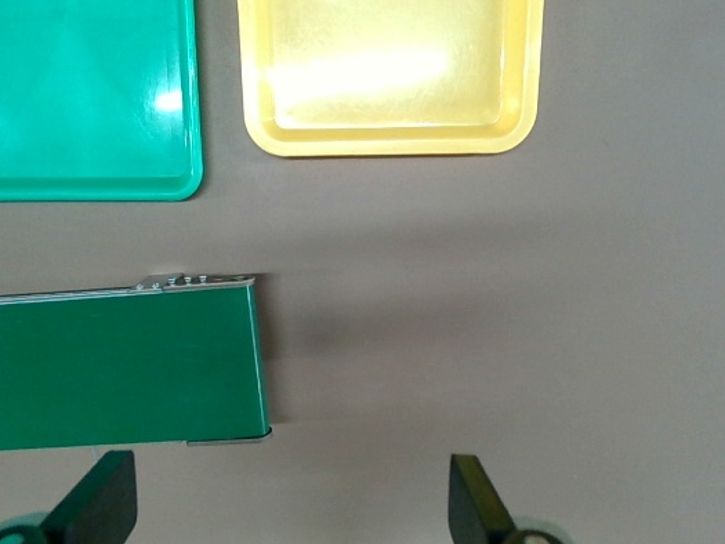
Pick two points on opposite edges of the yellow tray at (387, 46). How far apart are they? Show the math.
Real size ≈ 26.3 cm
Edges: (242, 47), (539, 47)
Apparent size = 539 - 242 = 297 px
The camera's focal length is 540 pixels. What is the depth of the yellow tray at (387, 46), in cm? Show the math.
Distance from the camera = focal length × real size / apparent size = 540 × 26.3 / 297 = 47.8 cm
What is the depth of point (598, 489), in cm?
59.6
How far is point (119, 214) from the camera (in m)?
0.540
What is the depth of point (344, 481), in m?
0.603
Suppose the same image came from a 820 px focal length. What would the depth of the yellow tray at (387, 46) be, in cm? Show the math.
Distance from the camera = focal length × real size / apparent size = 820 × 26.3 / 297 = 72.6 cm
